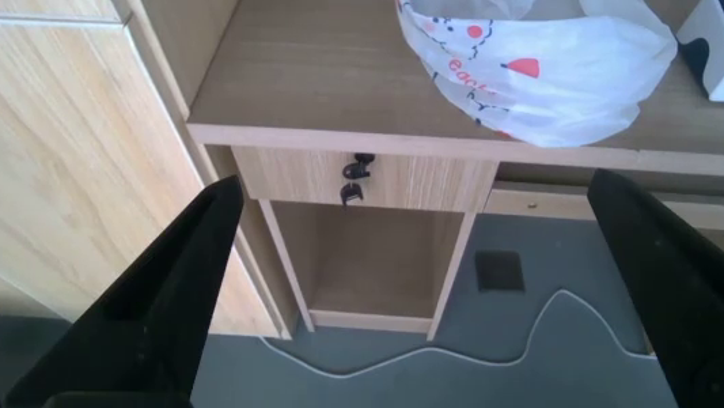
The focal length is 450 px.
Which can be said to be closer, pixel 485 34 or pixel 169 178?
pixel 485 34

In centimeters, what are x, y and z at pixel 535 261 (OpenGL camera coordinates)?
(45.2, -15.1, -115.6)

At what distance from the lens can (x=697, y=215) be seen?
538 mm

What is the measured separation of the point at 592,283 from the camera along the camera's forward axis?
1.12 metres

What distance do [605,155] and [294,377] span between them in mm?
802

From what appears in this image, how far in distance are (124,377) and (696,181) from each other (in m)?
0.59

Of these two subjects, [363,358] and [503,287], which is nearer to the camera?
[363,358]

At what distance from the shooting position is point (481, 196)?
1.754 feet

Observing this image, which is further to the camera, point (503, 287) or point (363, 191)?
point (503, 287)

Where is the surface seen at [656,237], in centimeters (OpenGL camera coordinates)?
(6.5, -0.7, -9.8)

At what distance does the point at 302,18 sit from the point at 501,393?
0.86 m

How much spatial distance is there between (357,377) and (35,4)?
0.87m

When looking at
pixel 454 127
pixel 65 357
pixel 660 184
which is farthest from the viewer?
pixel 660 184

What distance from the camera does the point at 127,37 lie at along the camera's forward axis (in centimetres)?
37.1

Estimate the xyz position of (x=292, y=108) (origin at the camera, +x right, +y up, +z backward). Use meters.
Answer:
(-0.070, 0.097, -0.463)

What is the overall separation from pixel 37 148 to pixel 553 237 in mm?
1122

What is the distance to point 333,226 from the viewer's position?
3.433 ft

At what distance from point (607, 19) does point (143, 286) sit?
0.38 meters

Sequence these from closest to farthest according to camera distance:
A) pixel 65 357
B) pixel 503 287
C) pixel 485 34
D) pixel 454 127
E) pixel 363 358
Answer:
pixel 65 357 → pixel 485 34 → pixel 454 127 → pixel 363 358 → pixel 503 287

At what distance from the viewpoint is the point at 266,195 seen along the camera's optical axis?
22.18 inches

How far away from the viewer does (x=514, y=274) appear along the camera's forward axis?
114.0 centimetres

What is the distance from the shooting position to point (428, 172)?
49.9 cm

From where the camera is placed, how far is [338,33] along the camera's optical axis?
1.750 ft
